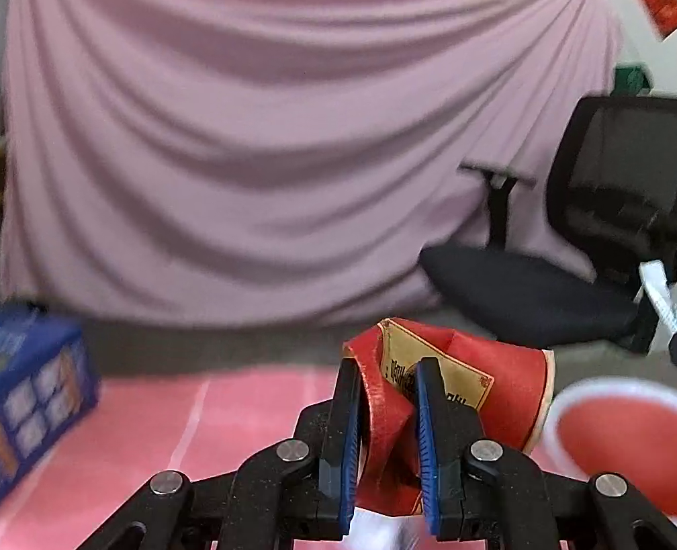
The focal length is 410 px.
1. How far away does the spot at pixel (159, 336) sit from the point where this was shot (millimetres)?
1188 millimetres
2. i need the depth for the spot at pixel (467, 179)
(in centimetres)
109.7 centimetres
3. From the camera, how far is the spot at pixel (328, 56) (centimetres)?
97.2 centimetres
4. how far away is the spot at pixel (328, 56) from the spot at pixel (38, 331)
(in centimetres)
95.3 centimetres
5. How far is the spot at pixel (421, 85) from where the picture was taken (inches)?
40.2 inches
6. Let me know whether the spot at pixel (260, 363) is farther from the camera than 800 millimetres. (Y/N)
Y
